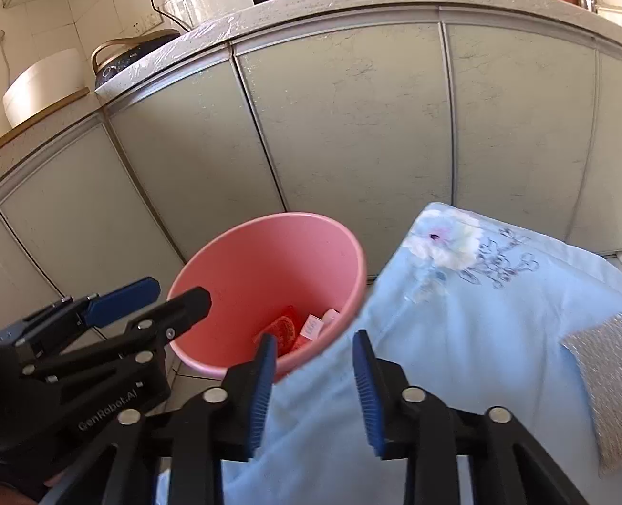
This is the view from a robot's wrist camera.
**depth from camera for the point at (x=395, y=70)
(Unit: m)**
0.452

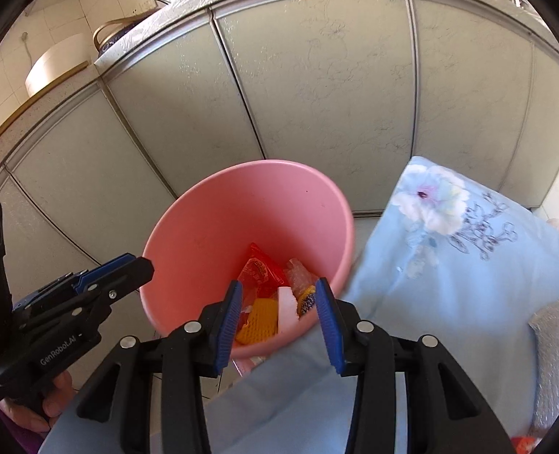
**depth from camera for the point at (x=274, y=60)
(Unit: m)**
0.371

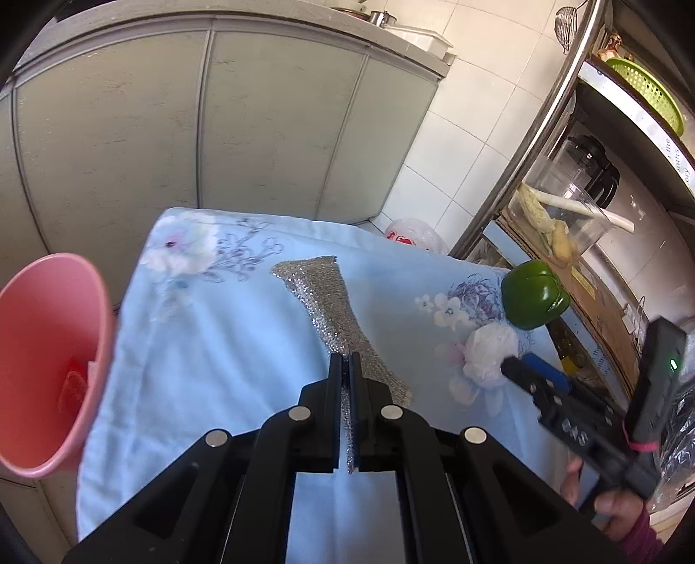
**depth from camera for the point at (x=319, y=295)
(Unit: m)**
0.126

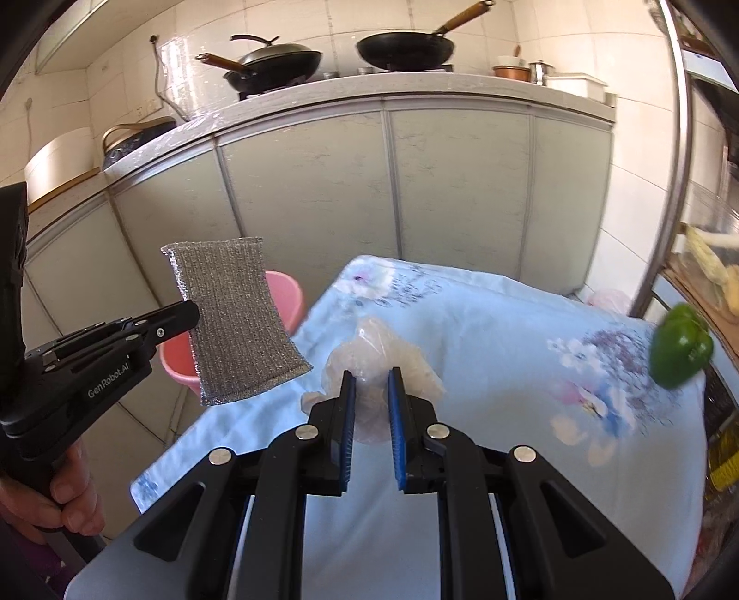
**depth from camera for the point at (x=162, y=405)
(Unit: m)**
0.669

